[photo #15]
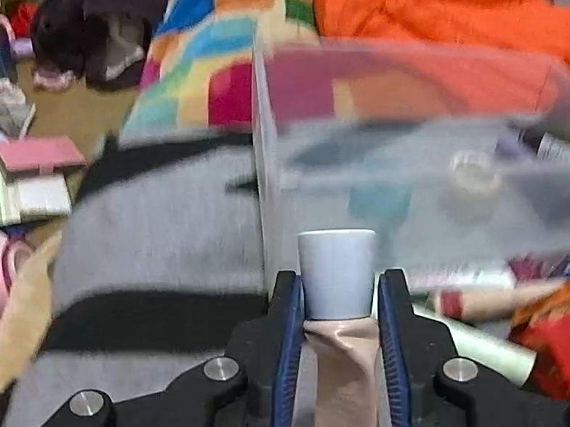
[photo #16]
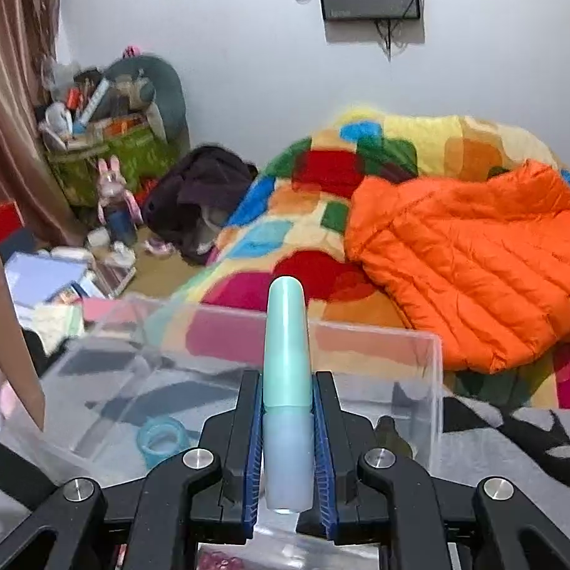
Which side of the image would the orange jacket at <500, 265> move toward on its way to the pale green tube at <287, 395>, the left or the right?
Left.
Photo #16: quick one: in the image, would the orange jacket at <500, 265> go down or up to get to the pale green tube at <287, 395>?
Down.
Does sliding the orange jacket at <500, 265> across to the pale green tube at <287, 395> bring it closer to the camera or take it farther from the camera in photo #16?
Closer.
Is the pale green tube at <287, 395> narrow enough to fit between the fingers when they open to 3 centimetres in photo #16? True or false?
True.
